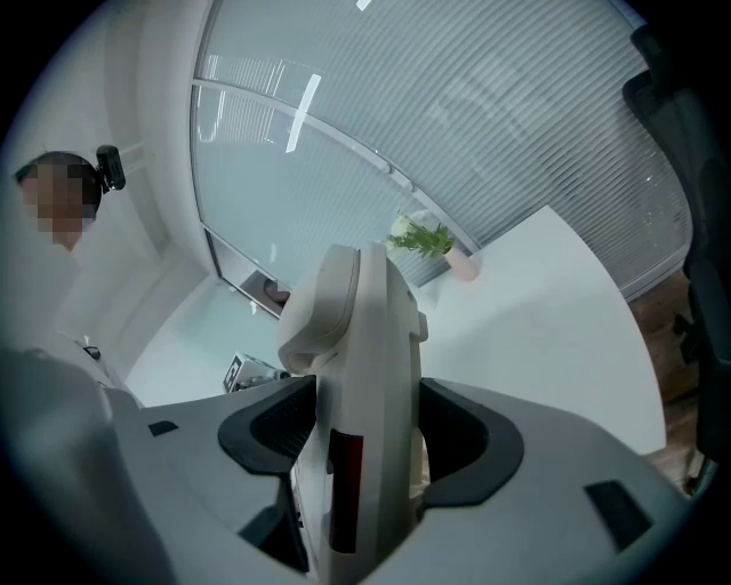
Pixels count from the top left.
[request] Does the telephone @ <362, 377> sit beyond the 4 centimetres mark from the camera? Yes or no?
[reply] Yes
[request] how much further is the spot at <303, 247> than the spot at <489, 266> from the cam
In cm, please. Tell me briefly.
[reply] Estimated 44.1 centimetres.
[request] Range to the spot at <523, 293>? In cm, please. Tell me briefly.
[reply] About 30.4 centimetres.
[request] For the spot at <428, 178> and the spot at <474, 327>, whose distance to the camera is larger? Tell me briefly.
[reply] I'd go with the spot at <428, 178>.
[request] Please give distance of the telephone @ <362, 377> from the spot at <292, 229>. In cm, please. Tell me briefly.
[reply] ~91.4 centimetres
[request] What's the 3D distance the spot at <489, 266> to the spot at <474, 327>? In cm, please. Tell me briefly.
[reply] Straight line: 20.4 centimetres.
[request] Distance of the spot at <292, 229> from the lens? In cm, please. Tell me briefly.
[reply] Somewhere near 82.3 centimetres.
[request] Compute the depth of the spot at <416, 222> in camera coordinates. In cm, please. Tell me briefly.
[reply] About 45.2 centimetres from the camera.
